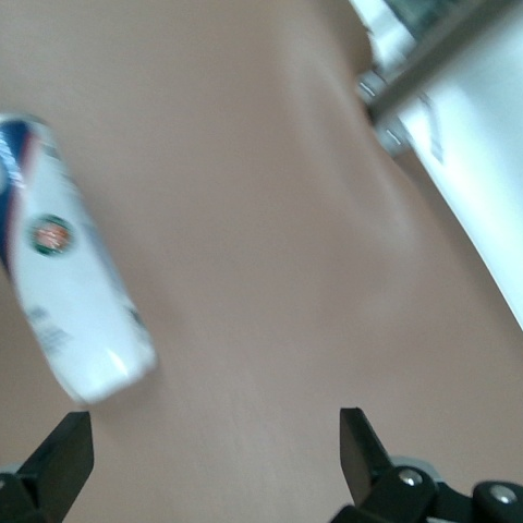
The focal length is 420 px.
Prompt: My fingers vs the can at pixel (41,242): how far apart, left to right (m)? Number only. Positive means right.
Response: -0.127

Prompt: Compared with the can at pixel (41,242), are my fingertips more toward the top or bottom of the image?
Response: bottom

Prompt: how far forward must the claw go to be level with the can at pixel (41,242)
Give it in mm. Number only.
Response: 132

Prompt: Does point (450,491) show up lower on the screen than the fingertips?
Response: yes

